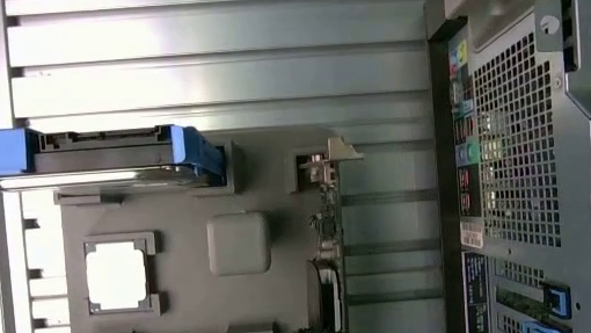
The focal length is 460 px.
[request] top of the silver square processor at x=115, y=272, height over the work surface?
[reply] Its top is 2.5 centimetres up.
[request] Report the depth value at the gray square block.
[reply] Close to 21.7 centimetres.
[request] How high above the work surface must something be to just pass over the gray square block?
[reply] It reaches 14.7 centimetres.
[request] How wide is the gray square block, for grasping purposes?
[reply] 2.9 centimetres wide.
